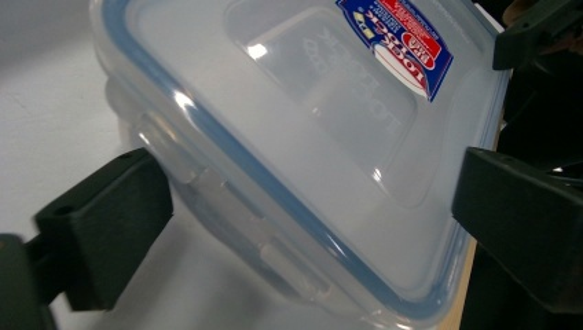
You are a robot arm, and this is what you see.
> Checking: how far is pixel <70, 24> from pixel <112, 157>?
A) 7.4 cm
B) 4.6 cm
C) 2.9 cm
A) 7.4 cm
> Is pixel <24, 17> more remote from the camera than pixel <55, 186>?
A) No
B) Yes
B) Yes
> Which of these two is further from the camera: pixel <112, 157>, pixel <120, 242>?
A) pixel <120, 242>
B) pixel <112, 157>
B) pixel <112, 157>
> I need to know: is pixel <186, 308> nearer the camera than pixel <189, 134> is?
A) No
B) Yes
A) No
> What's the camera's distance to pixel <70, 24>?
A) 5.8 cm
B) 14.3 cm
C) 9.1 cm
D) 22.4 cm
B) 14.3 cm
